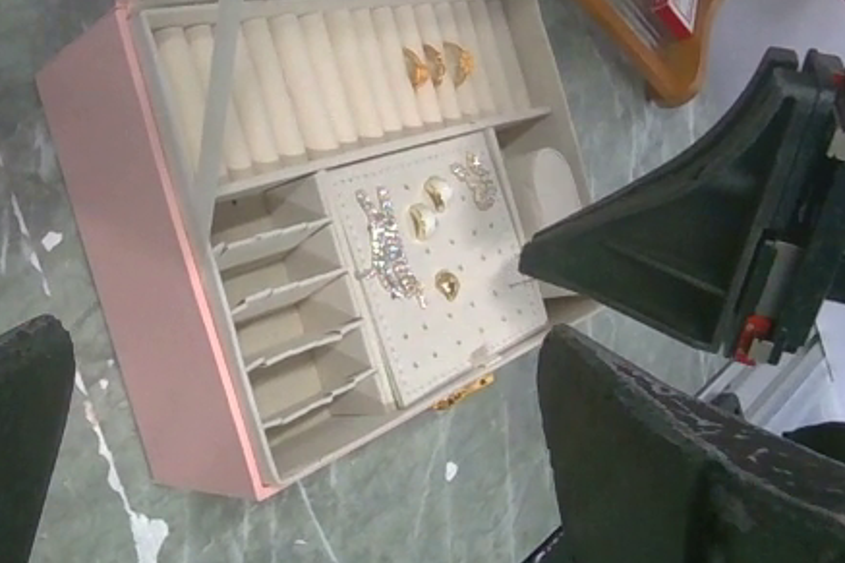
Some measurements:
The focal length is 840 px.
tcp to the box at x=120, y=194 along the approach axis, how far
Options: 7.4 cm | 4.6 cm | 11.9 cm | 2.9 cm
11.9 cm
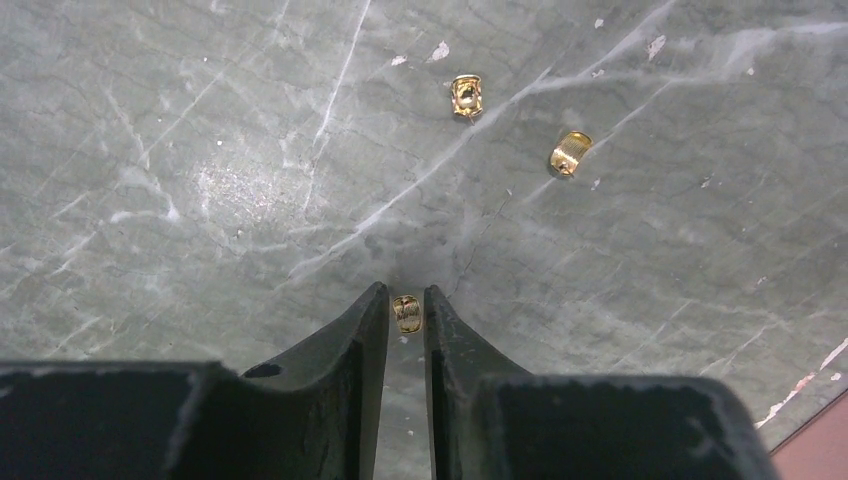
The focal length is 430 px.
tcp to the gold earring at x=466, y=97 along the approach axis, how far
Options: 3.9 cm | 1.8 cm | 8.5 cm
3.9 cm
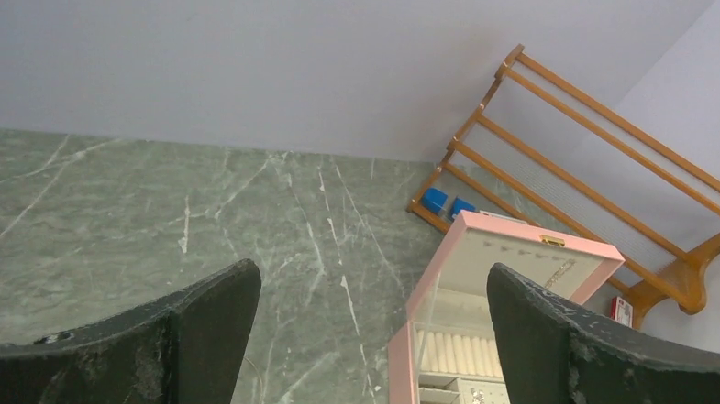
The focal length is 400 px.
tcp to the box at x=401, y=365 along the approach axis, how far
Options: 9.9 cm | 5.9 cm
9.9 cm
